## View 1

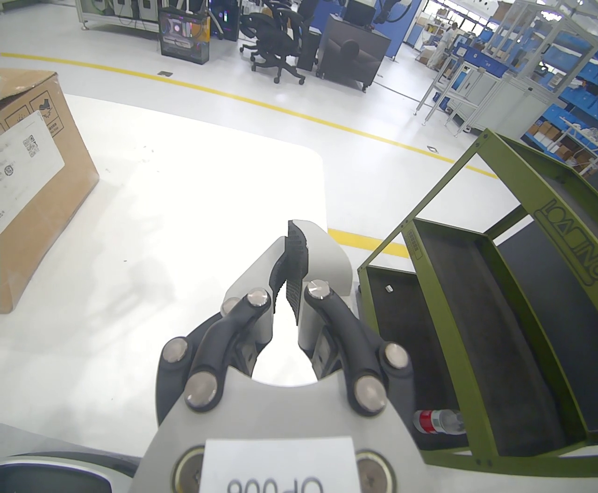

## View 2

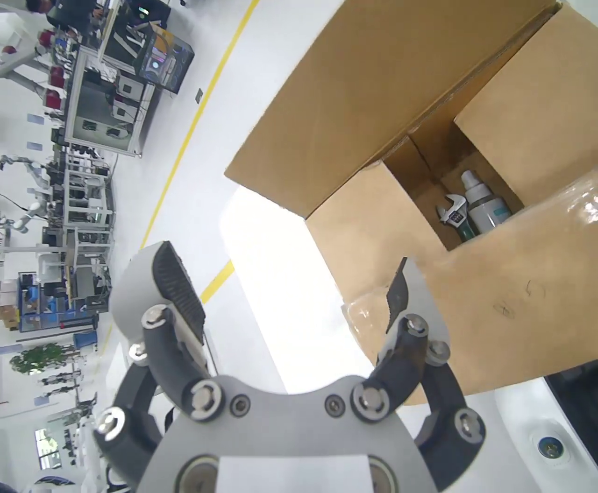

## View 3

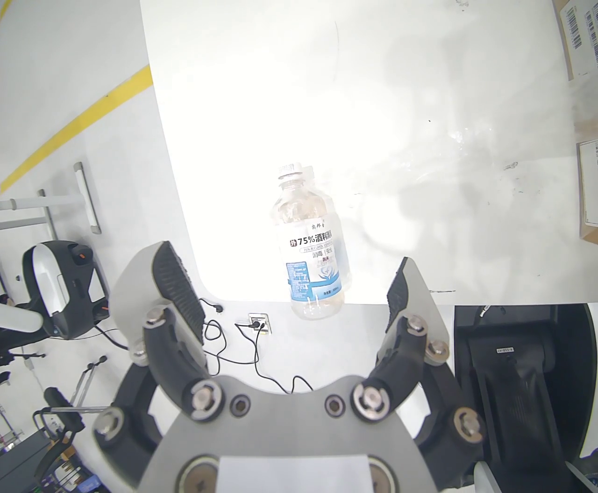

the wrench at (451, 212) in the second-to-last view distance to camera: 31.6 cm
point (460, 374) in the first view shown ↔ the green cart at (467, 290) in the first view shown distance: 28.8 cm
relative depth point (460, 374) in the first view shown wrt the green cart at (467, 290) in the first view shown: -18.6 cm
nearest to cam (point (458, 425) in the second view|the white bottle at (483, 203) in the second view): Point (458, 425) in the second view
